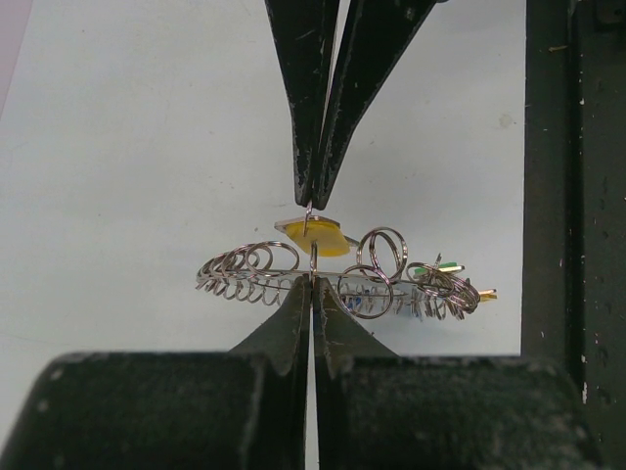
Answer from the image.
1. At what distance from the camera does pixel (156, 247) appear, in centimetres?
43.6 cm
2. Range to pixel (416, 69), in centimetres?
37.7 cm
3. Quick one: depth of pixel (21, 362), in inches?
18.3 in
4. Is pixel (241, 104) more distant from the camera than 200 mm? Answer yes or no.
Yes
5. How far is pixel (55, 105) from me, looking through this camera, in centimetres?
54.0 cm
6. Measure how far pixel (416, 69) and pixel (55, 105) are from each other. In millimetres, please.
499 mm
